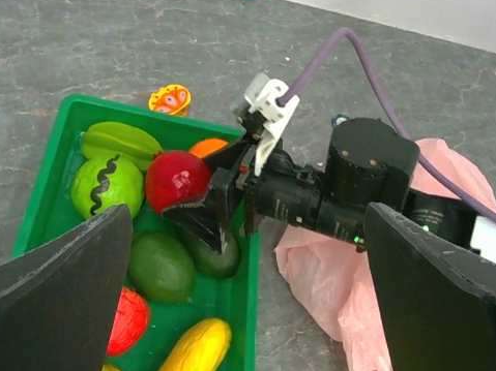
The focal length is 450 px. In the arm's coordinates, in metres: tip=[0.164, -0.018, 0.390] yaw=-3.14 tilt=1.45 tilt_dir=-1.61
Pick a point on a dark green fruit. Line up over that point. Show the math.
Dark green fruit: pixel (163, 276)
Where the gripper would land: (138, 365)
Gap right in the picture ≈ 0.010 m
Gap up in the picture ≈ 0.078 m
Picture right, in the arm's axes = (cos(yaw), sin(yaw)) = (cos(-3.14), sin(-3.14)) = (-1.000, -0.002)
Picture up, in the arm's axes = (-sin(yaw), cos(yaw)) = (0.002, -1.000)
Move = gap right × picture right + gap up × picture up = 0.010 × (-1.000, -0.002) + 0.078 × (0.002, -1.000) = (-0.010, -0.078) m
Target = tip + move = (0.164, -0.018) + (-0.010, -0.078) = (0.154, -0.096) m
Length of the move = √((-0.010)² + (-0.078)²) = 0.079 m
Lined up before moving (within 0.02 m)? 0.079 ≥ 0.02, so no
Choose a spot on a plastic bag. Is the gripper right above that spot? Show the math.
Plastic bag: pixel (321, 266)
Where the gripper would land: (138, 365)
Gap right in the picture ≈ 0.179 m
Gap up in the picture ≈ 0.100 m
Picture right, in the arm's axes = (cos(yaw), sin(yaw)) = (cos(-3.14), sin(-3.14)) = (-1.000, -0.002)
Picture up, in the arm's axes = (-sin(yaw), cos(yaw)) = (0.002, -1.000)
Move = gap right × picture right + gap up × picture up = 0.179 × (-1.000, -0.002) + 0.100 × (0.002, -1.000) = (-0.179, -0.100) m
Target = tip + move = (0.164, -0.018) + (-0.179, -0.100) = (-0.015, -0.118) m
Length of the move = √((-0.179)² + (-0.100)²) = 0.205 m
Lined up (within 0.02 m)? 0.205 ≥ 0.02, so no
